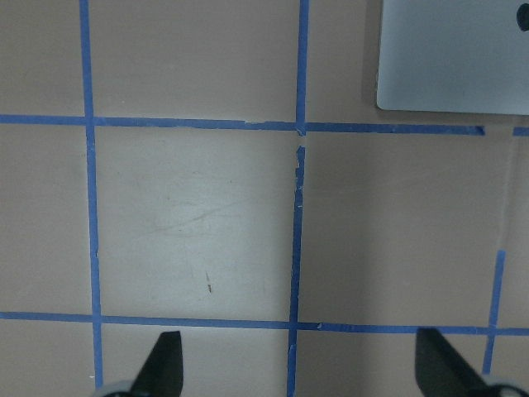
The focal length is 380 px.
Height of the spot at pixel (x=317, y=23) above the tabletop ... 0.0 centimetres
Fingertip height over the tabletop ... 29.3 centimetres
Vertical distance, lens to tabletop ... 44.2 centimetres
